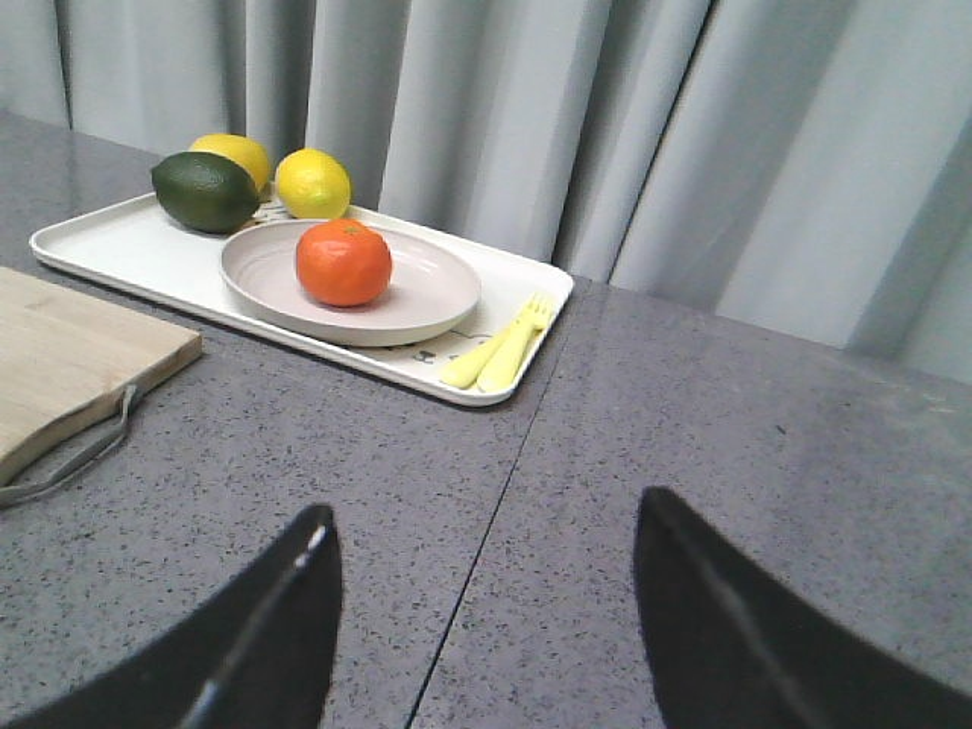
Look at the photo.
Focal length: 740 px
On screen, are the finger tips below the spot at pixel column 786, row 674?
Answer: No.
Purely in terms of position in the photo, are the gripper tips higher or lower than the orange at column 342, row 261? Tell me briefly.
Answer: The gripper tips are lower in the photo.
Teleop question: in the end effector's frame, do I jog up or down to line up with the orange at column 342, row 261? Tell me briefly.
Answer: It's down in the gripper's frame.
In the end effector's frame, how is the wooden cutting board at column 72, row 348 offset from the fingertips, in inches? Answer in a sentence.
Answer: Move 9.5 in to the left, 3.3 in down and 12.5 in forward.
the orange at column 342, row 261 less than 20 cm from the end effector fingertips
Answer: No
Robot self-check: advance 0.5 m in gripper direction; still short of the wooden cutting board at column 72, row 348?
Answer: No
